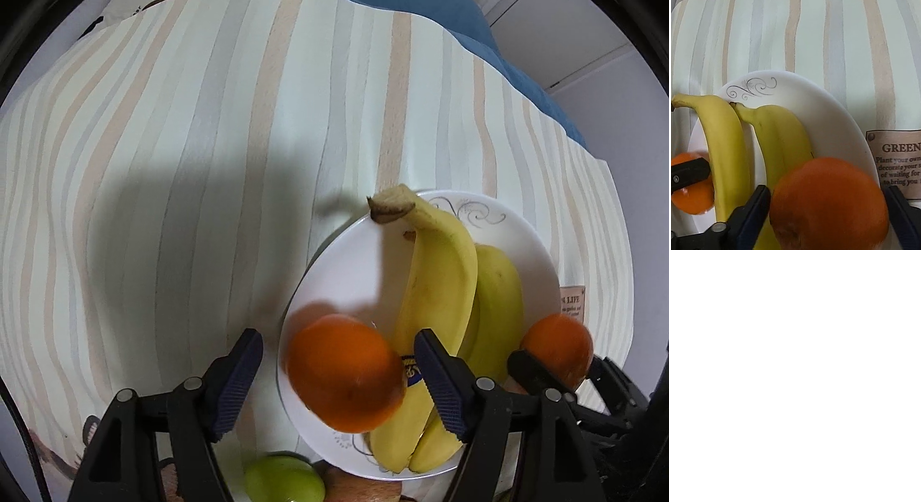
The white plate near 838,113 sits 118 mm from the camera.
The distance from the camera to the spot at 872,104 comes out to 126 mm.
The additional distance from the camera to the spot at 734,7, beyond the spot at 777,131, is 59 mm.
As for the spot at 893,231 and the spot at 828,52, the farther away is the spot at 828,52.
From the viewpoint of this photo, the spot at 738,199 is 137 mm away.
